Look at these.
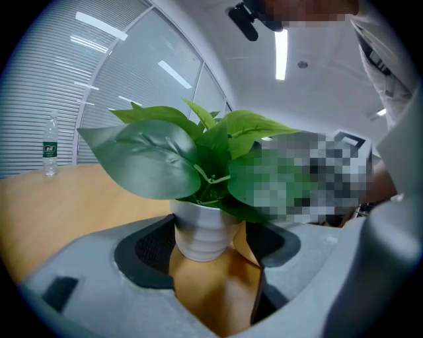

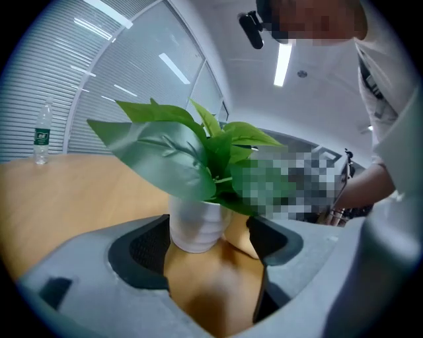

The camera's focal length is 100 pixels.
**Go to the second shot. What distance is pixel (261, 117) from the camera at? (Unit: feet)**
9.6 feet

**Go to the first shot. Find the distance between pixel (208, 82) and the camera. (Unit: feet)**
4.8 feet

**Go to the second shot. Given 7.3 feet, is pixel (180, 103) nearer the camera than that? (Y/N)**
Y

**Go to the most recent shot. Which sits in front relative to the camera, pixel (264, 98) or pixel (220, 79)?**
pixel (220, 79)

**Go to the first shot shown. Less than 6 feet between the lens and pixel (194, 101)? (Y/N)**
Y

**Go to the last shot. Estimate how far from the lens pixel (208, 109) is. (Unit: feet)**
5.9 feet

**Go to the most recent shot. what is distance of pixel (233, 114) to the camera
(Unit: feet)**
10.6 feet

